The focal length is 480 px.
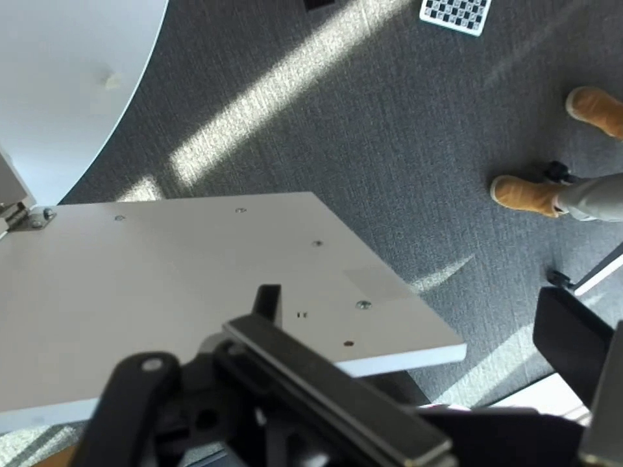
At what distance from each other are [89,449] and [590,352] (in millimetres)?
125

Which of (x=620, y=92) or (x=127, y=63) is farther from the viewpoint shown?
(x=620, y=92)

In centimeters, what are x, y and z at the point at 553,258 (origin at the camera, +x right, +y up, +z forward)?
(83.1, -8.6, 162.1)

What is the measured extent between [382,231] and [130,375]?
4.441 ft

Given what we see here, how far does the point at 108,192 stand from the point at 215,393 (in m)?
1.223

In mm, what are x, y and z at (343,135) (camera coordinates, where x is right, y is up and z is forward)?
(88, 268, 1298)

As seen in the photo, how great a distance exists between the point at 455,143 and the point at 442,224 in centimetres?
25.3

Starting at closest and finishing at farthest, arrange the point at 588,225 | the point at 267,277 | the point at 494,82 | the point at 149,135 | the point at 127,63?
the point at 267,277 → the point at 127,63 → the point at 149,135 → the point at 494,82 → the point at 588,225

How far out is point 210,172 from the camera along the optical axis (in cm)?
125.2

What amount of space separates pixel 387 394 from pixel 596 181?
922mm

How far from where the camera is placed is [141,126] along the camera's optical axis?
3.880 ft

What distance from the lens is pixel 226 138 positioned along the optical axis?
4.049 feet

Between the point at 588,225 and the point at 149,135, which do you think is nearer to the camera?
the point at 149,135

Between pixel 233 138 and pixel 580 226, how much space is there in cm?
119.5

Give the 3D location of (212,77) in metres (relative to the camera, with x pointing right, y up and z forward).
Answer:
(-0.243, 0.384, 1.179)

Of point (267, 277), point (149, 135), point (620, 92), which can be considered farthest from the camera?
point (620, 92)

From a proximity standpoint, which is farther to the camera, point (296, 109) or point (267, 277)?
point (296, 109)

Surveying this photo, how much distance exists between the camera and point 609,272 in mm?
1567

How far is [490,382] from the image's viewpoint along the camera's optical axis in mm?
1758

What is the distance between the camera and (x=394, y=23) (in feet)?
4.042

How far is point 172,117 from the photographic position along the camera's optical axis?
1189 mm

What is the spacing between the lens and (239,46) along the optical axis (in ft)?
3.835

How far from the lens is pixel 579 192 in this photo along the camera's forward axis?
1.294m
